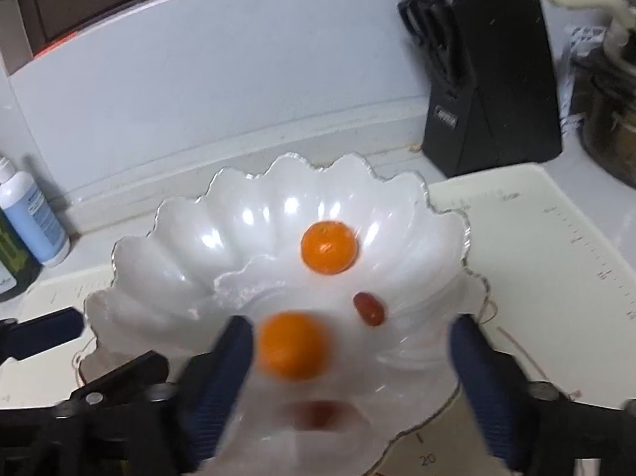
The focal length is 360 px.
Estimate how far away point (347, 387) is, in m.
0.220
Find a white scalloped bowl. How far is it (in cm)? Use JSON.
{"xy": [172, 268], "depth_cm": 29.3}
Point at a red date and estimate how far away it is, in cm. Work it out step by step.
Pixel: (369, 309)
Endpoints: (361, 293), (380, 324)
Size in the image = sqrt((380 - 361)^2 + (324 - 293)^2) = 36 px
Actual size: about 2.7 cm
Distance = focal length * actual size / size in the image = 360 * 2.7 / 36 = 27.0 cm
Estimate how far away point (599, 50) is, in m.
0.357
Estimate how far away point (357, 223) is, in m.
0.307
